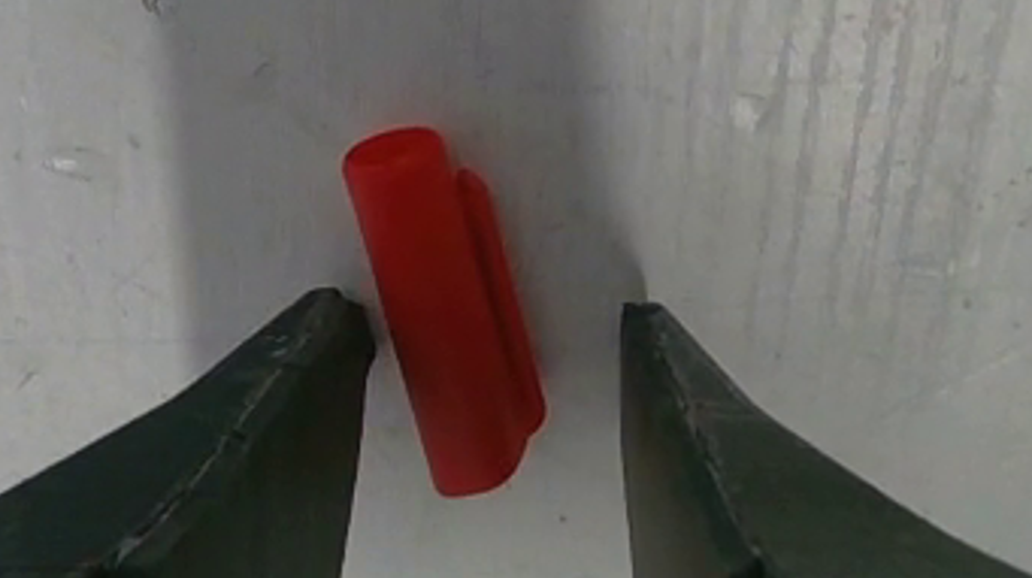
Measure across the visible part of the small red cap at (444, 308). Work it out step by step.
True size ≈ 1.4 cm
Edge pixels: (388, 324), (514, 289)
Apparent size = √((514 - 388)² + (324 - 289)²) = 131 px
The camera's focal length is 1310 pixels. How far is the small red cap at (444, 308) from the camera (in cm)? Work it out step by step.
Distance from the camera = focal length × true size / apparent size = 1310 × 1.4 / 131 = 14.0 cm
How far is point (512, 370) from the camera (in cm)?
14.9
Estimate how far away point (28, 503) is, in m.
0.086
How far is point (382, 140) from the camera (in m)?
0.140
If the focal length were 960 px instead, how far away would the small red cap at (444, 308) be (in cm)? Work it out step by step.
Distance from the camera = focal length × true size / apparent size = 960 × 1.4 / 131 = 10.3 cm
